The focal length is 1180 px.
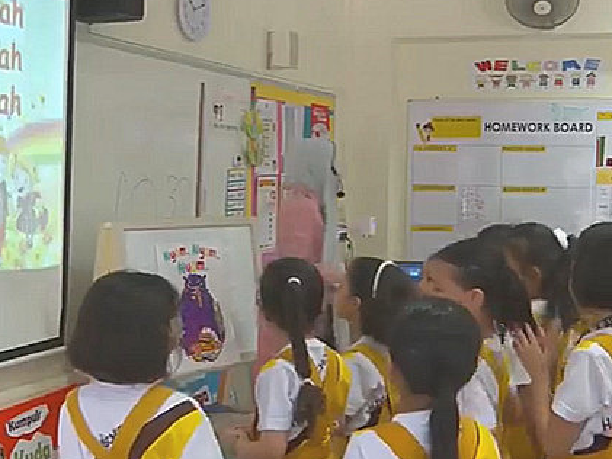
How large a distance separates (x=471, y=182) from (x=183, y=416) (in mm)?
4220

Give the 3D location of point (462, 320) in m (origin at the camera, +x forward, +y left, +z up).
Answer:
(2.12, -0.28, -0.16)

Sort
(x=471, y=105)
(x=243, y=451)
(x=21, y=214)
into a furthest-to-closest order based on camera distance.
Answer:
(x=471, y=105) > (x=21, y=214) > (x=243, y=451)

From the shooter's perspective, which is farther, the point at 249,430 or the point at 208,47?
the point at 208,47

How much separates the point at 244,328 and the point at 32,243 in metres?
1.06

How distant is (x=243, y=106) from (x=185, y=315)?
133 centimetres

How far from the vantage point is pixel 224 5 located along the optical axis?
4897mm

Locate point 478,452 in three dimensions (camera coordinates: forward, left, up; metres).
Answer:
(2.12, -0.31, -0.40)

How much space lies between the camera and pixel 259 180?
17.1ft

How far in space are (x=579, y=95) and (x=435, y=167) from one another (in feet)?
2.71

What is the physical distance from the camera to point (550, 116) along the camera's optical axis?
20.1 feet

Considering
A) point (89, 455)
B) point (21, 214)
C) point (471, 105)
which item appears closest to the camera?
point (89, 455)

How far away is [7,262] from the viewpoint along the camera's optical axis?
11.1 feet

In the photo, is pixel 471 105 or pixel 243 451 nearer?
pixel 243 451

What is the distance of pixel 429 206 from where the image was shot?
6316mm

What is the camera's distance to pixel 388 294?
9.90ft

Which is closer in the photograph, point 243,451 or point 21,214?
point 243,451

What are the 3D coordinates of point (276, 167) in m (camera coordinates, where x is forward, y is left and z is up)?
(5.39, 0.13, 0.28)

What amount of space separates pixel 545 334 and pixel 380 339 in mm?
444

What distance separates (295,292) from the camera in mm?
2901

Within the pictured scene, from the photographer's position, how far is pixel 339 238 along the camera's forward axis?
5.95m

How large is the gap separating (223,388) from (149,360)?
7.80 ft

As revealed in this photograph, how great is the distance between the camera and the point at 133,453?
2.22 meters
